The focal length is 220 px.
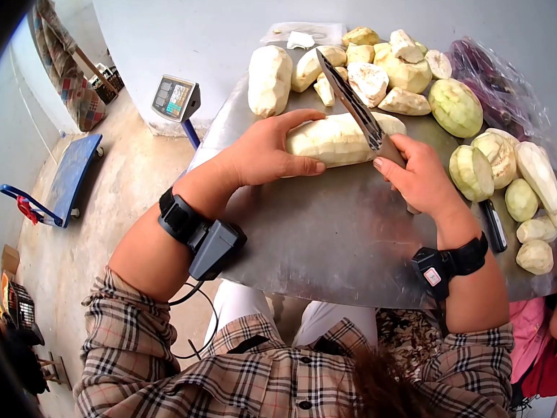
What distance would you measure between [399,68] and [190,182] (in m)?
0.42

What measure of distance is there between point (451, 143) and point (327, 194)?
0.31 m

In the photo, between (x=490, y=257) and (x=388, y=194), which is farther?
(x=388, y=194)

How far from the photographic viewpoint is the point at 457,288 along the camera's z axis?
188 mm

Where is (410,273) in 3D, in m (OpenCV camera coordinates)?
(0.169, 0.086, 0.243)

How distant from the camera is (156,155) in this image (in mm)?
1412

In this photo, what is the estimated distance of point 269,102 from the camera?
0.31 metres

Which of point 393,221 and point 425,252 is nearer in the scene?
point 425,252

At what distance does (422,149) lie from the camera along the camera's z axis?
0.20m

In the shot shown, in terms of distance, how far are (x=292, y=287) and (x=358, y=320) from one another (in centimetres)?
32.5

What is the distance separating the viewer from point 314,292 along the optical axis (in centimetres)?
24.2

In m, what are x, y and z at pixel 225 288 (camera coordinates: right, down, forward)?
(-0.156, 0.224, 0.591)

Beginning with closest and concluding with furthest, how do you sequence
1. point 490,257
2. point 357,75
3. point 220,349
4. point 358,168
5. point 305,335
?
1. point 490,257
2. point 358,168
3. point 357,75
4. point 220,349
5. point 305,335

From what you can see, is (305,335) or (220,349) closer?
(220,349)

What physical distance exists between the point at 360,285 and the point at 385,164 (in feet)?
0.49

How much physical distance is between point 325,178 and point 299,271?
138mm

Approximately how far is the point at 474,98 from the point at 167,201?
0.56 metres

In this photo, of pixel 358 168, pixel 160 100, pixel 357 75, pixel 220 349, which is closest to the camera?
pixel 358 168

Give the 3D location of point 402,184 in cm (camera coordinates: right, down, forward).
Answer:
(13.5, -2.7, 21.5)

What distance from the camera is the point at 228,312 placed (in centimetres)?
50.4

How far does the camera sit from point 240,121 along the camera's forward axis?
1.152ft

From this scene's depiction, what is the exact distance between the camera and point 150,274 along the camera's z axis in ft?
0.65

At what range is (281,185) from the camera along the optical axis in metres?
0.31
